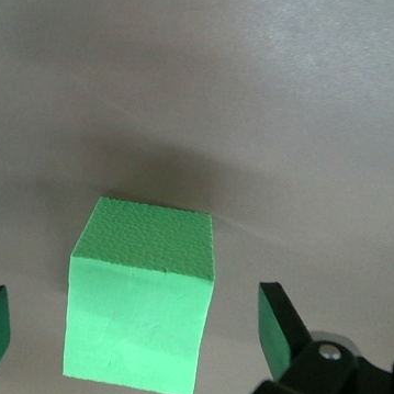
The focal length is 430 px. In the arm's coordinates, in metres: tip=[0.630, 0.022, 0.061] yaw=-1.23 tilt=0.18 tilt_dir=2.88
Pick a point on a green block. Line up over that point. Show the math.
Green block: at (137, 305)
Spot straight below the gripper: (137, 273)
Error right in the image ≈ -0.001 m
Error up in the image ≈ -0.015 m
Image right, in the arm's axes = (cos(yaw), sin(yaw)) = (cos(-1.23), sin(-1.23)) = (0.334, -0.942)
Image up, in the arm's axes = (-sin(yaw), cos(yaw)) = (0.942, 0.334)
Move = error right * image right + error up * image up = -0.001 * (0.334, -0.942) + (-0.015) * (0.942, 0.334) = (-0.014, -0.004) m
New position = tip + move = (0.630, 0.022) + (-0.014, -0.004) = (0.616, 0.018) m
Length of the move = sqrt((-0.014)^2 + (-0.004)^2) = 0.015 m
Lined up to begin with (within 0.02 m)? 0.015 < 0.02, so yes
